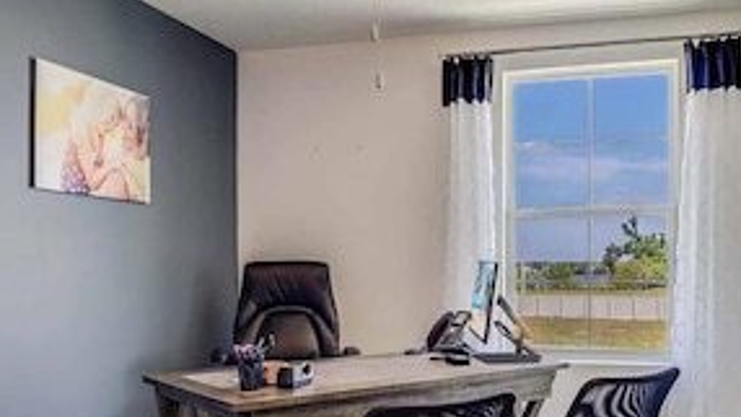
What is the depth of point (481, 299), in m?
3.263
